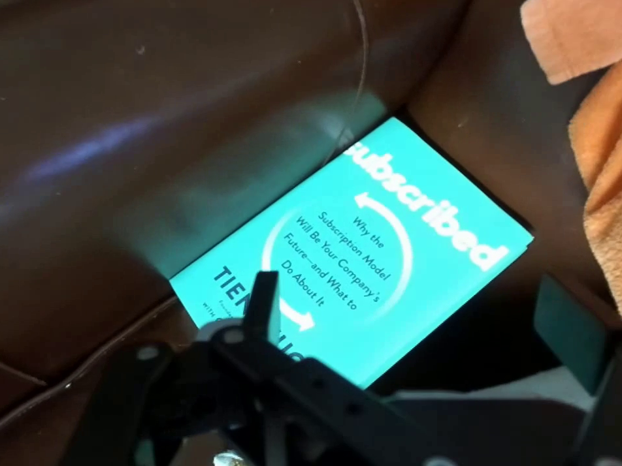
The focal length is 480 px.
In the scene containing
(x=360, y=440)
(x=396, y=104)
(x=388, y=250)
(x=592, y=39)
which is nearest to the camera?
(x=360, y=440)

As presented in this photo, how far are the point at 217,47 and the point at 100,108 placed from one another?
70 millimetres

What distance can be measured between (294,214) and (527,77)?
0.638 ft

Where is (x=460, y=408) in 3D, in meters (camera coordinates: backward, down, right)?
(-0.093, 0.034, 0.029)

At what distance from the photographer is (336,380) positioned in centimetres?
9.2

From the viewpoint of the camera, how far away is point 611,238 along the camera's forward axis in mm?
261

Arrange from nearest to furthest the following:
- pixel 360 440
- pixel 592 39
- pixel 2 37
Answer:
pixel 360 440 < pixel 2 37 < pixel 592 39

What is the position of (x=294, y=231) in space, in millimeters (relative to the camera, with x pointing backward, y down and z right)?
(-368, -1, -12)

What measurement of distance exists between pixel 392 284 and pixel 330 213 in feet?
0.25

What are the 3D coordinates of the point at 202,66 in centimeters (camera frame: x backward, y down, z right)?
(-25.3, -8.7, -5.7)

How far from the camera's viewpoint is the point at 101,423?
0.285 feet

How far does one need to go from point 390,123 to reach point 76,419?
325 millimetres

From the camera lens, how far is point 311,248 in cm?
36.0

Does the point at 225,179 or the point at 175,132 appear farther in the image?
the point at 225,179

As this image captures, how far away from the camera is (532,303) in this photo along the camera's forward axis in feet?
1.12

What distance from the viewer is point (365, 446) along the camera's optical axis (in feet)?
0.24

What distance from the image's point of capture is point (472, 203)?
35.9 centimetres

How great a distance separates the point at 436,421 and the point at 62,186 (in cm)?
20.3

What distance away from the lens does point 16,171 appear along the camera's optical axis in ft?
0.70

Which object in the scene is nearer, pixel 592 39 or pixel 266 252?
pixel 592 39

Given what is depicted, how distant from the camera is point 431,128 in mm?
401

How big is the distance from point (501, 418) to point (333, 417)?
0.108ft
